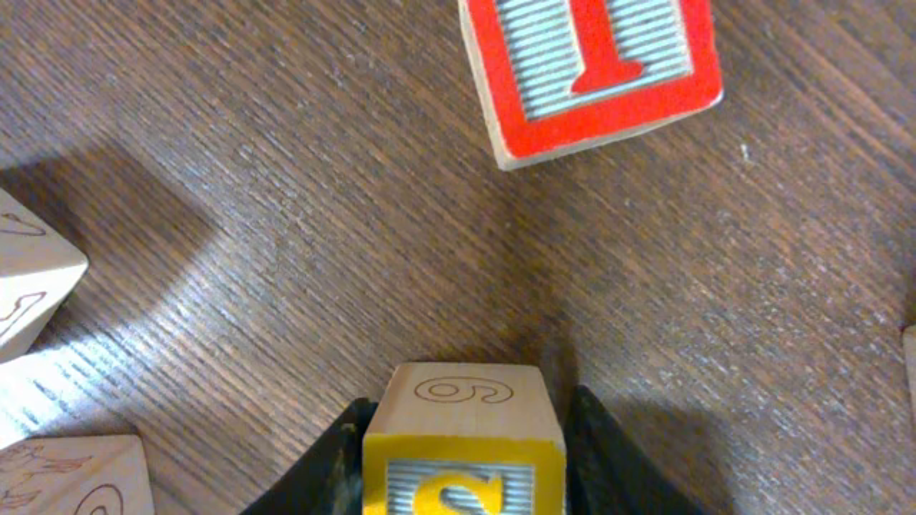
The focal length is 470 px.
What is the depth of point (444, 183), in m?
0.096
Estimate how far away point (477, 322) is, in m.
0.099
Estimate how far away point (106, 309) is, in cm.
10.3
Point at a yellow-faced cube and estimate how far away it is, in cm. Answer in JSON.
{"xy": [463, 442], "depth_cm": 6.9}
